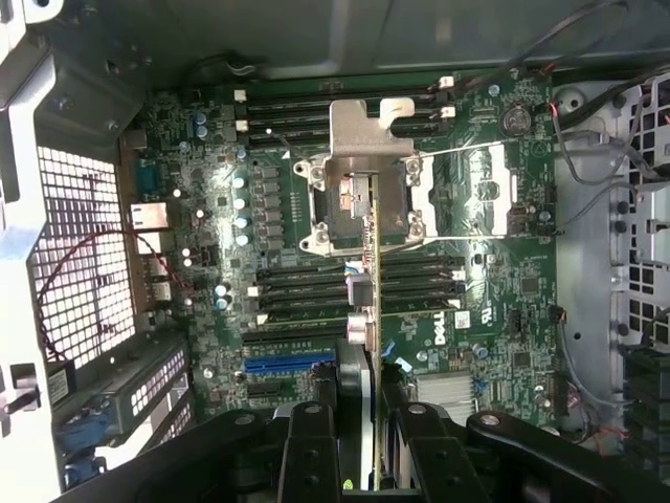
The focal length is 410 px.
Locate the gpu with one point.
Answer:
(374,314)

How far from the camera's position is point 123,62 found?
22.2cm

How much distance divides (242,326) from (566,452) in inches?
10.03

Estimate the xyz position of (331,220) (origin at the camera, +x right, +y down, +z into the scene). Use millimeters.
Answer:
(-2, -26, 304)

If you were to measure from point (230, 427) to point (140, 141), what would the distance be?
9.29 inches

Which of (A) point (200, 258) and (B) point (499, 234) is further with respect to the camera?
(A) point (200, 258)

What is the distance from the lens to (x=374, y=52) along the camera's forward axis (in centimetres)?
26.4

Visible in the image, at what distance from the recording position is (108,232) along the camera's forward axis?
0.731ft

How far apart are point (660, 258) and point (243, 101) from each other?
0.276m

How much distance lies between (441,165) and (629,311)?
0.195m

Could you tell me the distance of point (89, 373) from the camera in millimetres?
217

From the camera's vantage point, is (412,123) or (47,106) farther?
(412,123)

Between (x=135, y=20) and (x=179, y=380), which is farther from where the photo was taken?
(x=179, y=380)

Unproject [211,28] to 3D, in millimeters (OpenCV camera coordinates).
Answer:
(-66, -123, 220)

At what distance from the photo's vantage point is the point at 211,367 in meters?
0.316

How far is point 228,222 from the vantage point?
30.4 centimetres

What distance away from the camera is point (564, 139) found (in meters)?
0.317

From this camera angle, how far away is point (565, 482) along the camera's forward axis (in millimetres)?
82
